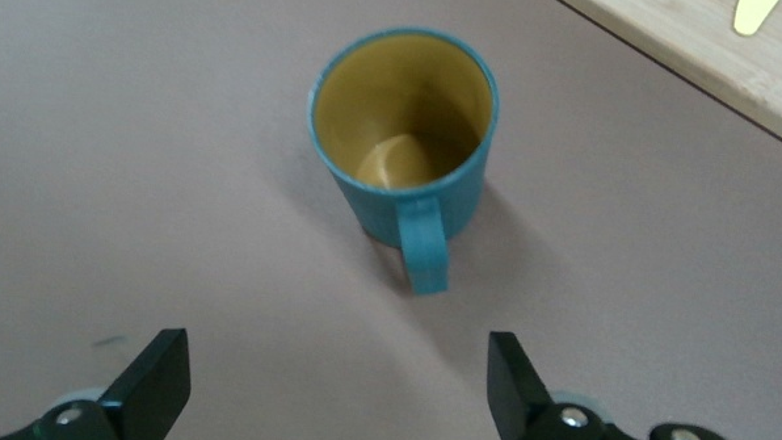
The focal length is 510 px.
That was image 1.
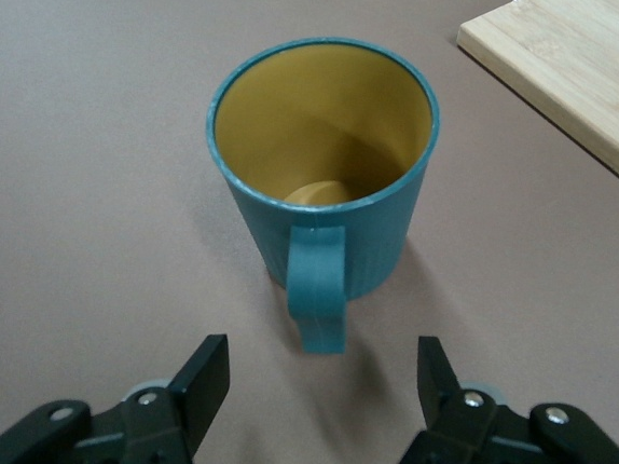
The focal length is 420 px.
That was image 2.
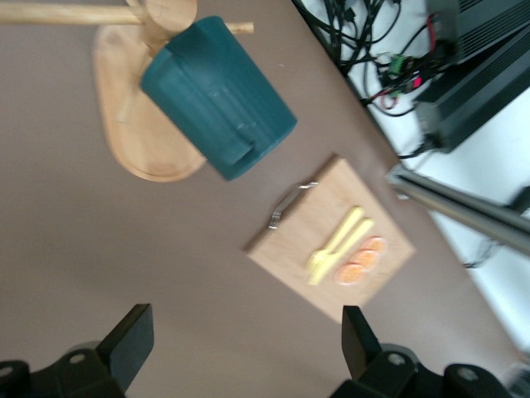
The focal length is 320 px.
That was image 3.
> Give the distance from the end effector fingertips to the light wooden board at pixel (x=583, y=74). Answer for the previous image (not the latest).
253 millimetres from the fingertips.
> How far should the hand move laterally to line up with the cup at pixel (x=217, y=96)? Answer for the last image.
Approximately 22 millimetres left.
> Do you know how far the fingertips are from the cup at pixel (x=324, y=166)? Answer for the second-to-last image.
Approximately 113 millimetres.
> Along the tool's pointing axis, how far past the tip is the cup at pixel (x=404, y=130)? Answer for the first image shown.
About 157 millimetres.
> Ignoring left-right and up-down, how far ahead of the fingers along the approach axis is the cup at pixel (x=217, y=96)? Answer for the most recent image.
54 millimetres forward.
